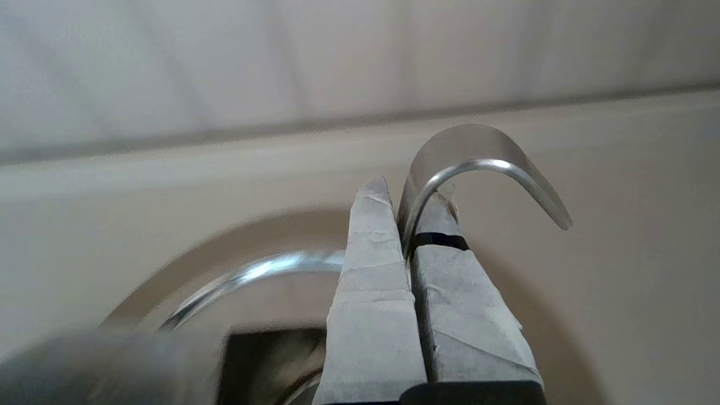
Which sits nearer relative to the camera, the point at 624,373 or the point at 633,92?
the point at 624,373

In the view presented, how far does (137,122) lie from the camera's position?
0.316 m

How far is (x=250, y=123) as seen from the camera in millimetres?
312

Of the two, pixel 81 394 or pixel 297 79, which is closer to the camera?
pixel 81 394

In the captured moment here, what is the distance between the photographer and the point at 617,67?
0.876 ft

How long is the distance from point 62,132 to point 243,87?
0.539 ft

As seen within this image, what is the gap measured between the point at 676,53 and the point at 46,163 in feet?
1.553

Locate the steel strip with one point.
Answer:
(476, 144)

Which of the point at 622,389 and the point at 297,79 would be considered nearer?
the point at 622,389

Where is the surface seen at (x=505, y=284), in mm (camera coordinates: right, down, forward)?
(90, 51, 243)

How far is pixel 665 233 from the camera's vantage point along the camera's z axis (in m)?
0.247

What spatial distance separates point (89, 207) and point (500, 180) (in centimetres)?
32.4

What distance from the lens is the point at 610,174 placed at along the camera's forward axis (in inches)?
10.85

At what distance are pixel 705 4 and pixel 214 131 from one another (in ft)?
1.105

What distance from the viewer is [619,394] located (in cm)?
20.3

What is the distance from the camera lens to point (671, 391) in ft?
0.658

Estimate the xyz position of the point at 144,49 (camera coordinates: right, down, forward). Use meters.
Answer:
(-0.140, -0.100, 0.263)

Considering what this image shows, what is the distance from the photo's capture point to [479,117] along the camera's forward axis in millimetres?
290
